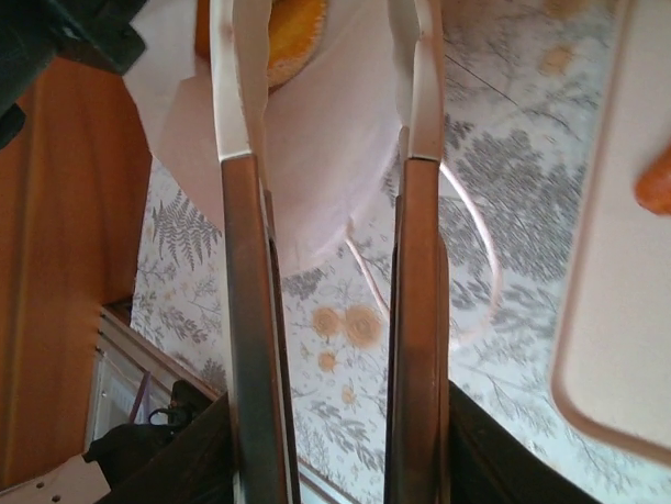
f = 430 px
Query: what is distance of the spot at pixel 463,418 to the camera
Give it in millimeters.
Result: 69 millimeters.
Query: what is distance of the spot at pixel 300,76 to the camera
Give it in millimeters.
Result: 377 millimeters.
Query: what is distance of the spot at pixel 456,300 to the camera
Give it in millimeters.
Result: 331 millimeters.
